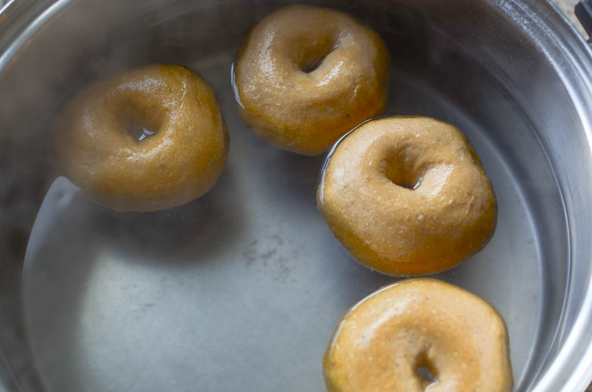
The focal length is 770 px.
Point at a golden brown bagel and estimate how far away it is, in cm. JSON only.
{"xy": [404, 210], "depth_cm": 39.0}
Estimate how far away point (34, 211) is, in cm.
45.9
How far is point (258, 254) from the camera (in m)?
0.450
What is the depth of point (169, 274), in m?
0.443
